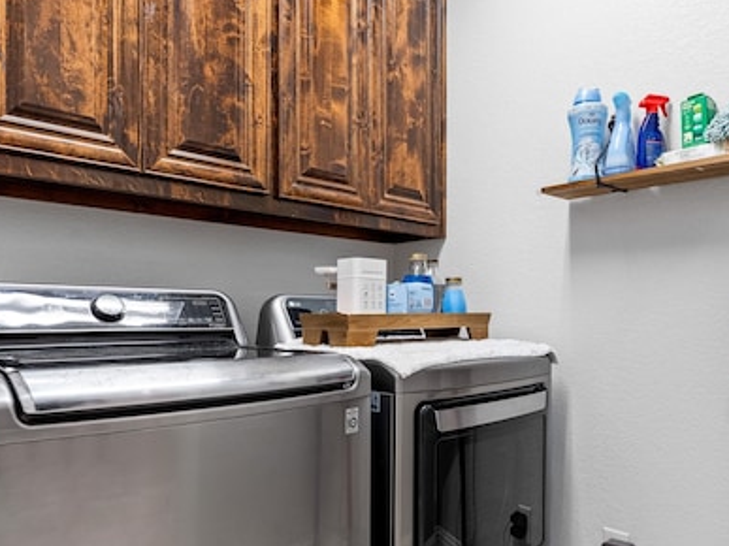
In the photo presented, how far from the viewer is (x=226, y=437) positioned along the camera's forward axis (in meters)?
1.06

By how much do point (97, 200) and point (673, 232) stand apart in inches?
64.3

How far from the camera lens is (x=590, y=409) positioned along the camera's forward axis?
5.81 feet

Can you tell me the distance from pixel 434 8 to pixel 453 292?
113cm

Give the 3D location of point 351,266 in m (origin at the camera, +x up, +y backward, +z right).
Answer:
(0.02, -1.63, -0.03)

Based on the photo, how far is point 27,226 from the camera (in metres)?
1.55

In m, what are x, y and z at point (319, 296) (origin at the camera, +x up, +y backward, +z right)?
(-0.08, -1.96, -0.15)

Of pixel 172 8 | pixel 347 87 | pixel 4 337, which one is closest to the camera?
pixel 4 337

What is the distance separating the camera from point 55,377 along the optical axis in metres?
0.93

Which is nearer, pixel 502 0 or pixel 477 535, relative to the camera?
pixel 477 535

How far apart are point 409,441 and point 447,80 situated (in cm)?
151

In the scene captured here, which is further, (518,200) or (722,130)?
(518,200)

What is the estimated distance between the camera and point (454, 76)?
2.25 meters

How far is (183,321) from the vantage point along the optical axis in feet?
5.17

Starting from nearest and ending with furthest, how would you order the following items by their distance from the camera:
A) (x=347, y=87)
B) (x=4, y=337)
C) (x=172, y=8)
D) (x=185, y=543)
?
(x=185, y=543) < (x=4, y=337) < (x=172, y=8) < (x=347, y=87)

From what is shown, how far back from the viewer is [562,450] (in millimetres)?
1838

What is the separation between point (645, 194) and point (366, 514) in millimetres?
1226

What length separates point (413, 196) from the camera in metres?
2.14

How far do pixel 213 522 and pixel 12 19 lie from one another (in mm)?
1143

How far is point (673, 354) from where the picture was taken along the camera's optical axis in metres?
1.59

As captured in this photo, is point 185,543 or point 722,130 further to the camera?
point 722,130

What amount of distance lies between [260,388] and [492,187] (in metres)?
1.30

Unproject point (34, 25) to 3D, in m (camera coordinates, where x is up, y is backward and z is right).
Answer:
(0.54, -1.34, -0.72)
